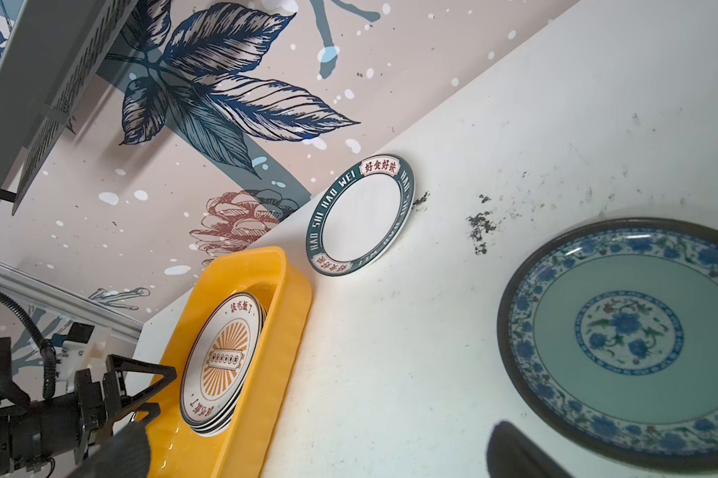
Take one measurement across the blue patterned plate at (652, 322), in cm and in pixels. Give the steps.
Physical size ≈ 14.6 cm
Opposite edges: (654, 219), (654, 467)
Size in pixels = 467 - 219 = 248 px
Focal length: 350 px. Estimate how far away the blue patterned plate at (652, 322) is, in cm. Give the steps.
Depth = focal length · physical size / size in pixels = 350 · 14.6 / 248 = 20.6 cm
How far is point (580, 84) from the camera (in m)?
0.343
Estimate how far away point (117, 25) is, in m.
0.307
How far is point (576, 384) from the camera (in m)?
0.234
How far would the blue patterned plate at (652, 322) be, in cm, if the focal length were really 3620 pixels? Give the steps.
Depth = focal length · physical size / size in pixels = 3620 · 14.6 / 248 = 213.1 cm
